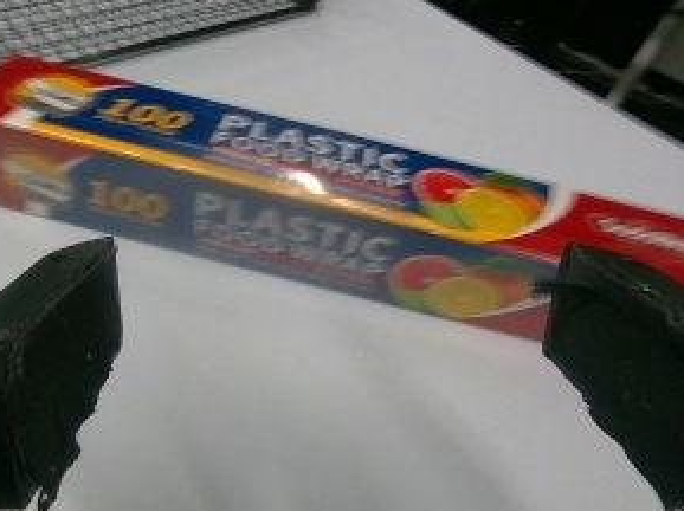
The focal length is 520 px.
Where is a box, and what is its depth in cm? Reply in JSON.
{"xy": [313, 209], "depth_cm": 21.3}
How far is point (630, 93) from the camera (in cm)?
153.8
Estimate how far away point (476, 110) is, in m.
0.380
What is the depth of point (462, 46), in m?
0.449
